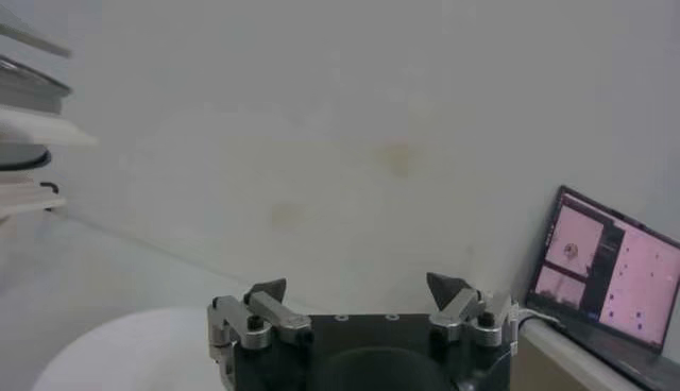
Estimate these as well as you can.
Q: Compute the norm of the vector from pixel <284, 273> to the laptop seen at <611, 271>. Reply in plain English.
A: A straight line from pixel <284, 273> to the laptop seen at <611, 271> would be 67.3 cm long.
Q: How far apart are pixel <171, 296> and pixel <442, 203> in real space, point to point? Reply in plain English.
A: The straight-line distance between pixel <171, 296> and pixel <442, 203> is 48.6 cm.
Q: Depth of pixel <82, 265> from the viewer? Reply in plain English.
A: From the viewpoint of this photo, pixel <82, 265> is 46.4 cm away.
